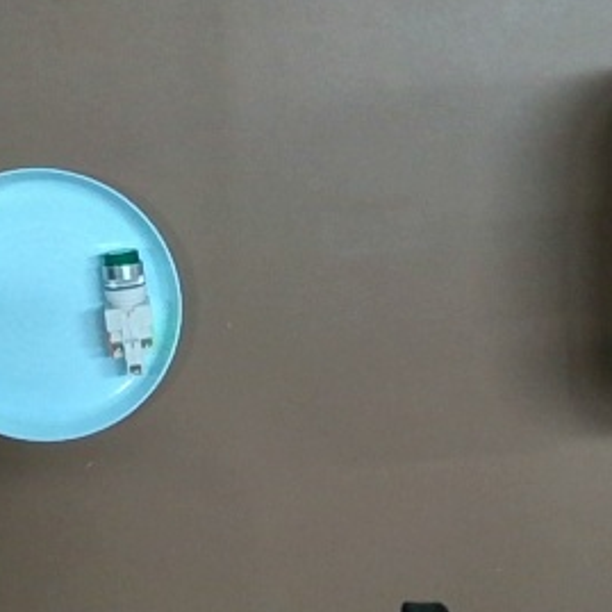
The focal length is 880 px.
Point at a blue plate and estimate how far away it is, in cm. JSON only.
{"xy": [3, 267], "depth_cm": 58.9}
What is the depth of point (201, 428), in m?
0.620
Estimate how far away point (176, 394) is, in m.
0.614
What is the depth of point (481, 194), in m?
0.595
